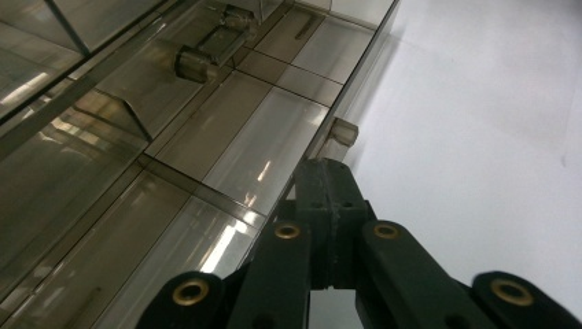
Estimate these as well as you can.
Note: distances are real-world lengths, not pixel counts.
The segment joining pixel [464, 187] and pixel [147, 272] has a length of 136 mm.
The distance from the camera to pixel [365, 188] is 131 mm.
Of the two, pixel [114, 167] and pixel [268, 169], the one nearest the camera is pixel [114, 167].
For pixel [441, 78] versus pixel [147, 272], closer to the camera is pixel [147, 272].
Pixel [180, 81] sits 96 mm from the camera.
